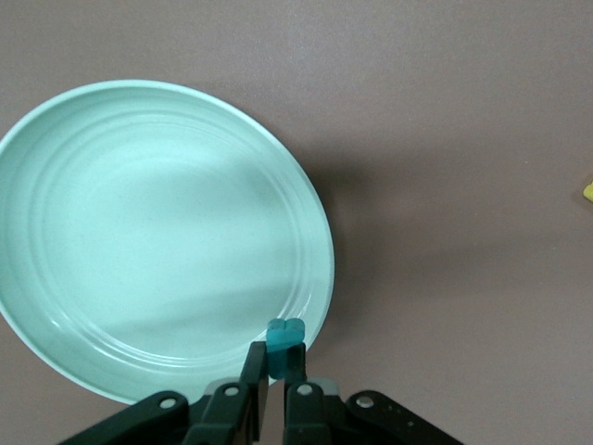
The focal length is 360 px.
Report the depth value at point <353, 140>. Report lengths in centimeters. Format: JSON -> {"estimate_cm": 20.3}
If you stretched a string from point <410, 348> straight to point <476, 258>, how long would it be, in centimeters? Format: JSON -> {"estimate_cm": 7.5}
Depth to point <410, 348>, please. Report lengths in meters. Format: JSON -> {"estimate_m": 0.245}
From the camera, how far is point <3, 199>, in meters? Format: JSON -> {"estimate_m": 0.196}
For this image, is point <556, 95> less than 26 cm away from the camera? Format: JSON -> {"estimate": true}
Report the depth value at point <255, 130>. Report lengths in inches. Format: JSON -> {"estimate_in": 7.1}
